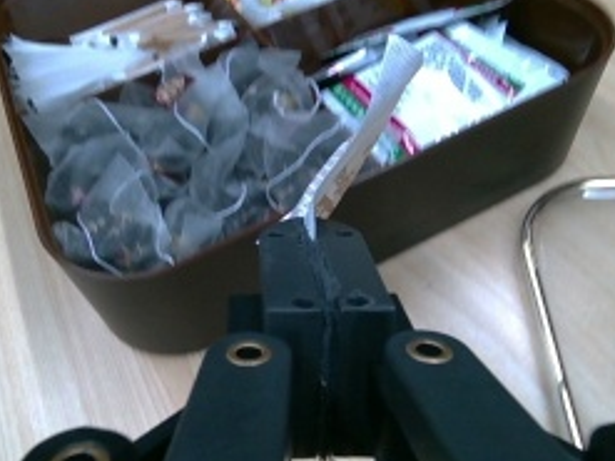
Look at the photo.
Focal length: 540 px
- The surface at (444, 16) from the surface at (583, 48), distance? A rough figure will do. Say it as you would aloud.
- Six centimetres
- Let me know the depth of the surface at (444, 16). A rough figure will do. Say it as you would aloud.
- Twenty-six centimetres
- What is the true 3D distance from the surface at (481, 58) to the surface at (255, 130)? A rough figure will do. Say it as you would aloud.
- Eleven centimetres
- Estimate how far from the lens the surface at (583, 48) is. A rough figure will do. Say it as you would aloud.
- Twenty-five centimetres
- Which is the more faraway one, the surface at (38, 327) or the surface at (379, 407)?
- The surface at (38, 327)
